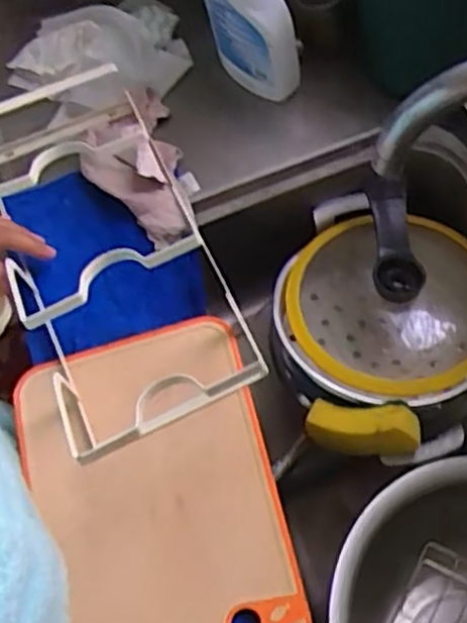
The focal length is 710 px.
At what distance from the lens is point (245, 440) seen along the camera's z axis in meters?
0.632

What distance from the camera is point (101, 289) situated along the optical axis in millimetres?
726

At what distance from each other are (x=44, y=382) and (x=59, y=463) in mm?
76

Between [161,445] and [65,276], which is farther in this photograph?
[65,276]

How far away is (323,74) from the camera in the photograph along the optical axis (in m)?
0.783

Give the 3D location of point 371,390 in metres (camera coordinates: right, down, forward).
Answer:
(0.133, 0.076, 0.669)

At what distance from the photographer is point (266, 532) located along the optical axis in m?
0.602

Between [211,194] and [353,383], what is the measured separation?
0.252m

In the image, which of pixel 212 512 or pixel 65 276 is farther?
pixel 65 276

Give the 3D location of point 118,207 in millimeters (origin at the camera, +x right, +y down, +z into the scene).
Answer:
(-110, -103, 741)

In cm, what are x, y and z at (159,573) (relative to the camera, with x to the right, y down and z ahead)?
(-5.8, 21.7, 61.2)

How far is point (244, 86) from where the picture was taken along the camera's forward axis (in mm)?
796

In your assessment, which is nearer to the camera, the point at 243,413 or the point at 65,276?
the point at 243,413

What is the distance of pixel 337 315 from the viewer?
2.594 feet

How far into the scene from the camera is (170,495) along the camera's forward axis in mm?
633

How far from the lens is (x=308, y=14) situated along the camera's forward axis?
0.752 meters

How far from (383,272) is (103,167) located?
298mm

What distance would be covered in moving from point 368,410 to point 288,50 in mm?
371

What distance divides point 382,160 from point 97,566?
0.410 meters

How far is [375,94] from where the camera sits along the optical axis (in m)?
0.760

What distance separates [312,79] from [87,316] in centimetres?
35.1
